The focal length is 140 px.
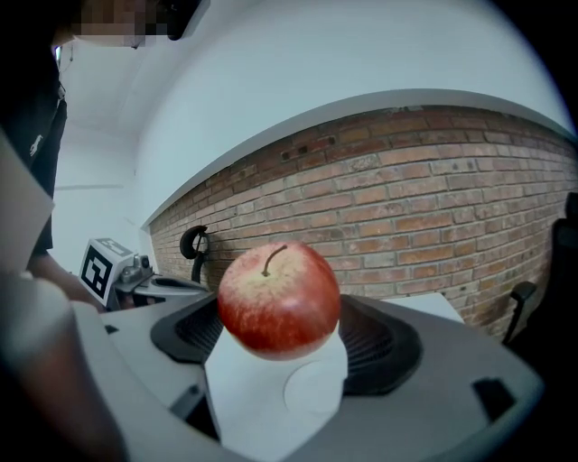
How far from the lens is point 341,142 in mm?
417

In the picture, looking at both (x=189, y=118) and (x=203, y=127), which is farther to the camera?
(x=189, y=118)

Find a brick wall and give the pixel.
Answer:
(433,207)

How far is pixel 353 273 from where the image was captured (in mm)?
459

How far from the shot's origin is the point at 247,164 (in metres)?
0.600

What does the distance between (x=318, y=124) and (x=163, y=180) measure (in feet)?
3.634

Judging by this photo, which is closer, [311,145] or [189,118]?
[311,145]

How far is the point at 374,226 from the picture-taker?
41.2 centimetres

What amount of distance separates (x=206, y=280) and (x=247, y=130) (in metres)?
0.976

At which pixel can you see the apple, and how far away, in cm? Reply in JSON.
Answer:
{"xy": [279, 300], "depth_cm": 6.1}

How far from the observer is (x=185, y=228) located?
93.0cm

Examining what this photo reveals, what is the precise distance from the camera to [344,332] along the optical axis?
7.6 centimetres

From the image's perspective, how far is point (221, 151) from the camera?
485 mm

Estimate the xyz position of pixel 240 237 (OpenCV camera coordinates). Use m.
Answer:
(-0.230, 0.044, 0.674)

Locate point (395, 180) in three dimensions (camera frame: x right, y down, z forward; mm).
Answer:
(359, -159, 362)

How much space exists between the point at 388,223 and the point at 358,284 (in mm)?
246

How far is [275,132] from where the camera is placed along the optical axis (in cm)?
41.8

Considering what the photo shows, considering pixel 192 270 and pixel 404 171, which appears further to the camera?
pixel 192 270

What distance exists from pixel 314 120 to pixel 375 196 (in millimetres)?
324
